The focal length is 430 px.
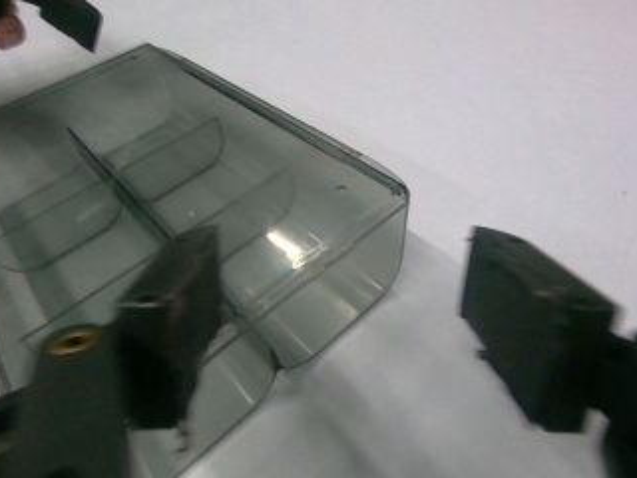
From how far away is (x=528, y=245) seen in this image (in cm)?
9.2

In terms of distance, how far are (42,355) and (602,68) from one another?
0.32 m

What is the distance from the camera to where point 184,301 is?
72 mm

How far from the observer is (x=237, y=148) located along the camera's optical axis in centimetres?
22.8

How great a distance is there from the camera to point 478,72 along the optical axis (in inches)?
10.78

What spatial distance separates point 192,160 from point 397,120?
11.7 cm

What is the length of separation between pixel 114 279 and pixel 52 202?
76 mm

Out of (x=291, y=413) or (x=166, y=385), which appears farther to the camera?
(x=291, y=413)

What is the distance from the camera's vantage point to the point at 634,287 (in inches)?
6.45

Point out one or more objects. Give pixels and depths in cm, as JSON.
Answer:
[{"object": "box", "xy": [156, 210], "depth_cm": 21.2}]

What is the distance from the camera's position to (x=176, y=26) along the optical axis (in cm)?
38.0

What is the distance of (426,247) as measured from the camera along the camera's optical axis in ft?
0.60

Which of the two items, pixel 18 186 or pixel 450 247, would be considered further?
pixel 18 186

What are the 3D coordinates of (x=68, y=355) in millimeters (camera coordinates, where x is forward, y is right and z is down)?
(63, -38, 18)

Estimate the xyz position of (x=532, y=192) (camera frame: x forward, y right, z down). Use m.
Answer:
(0.201, 0.097, -0.021)

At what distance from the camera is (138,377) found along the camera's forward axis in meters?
0.07

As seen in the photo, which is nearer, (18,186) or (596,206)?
(596,206)
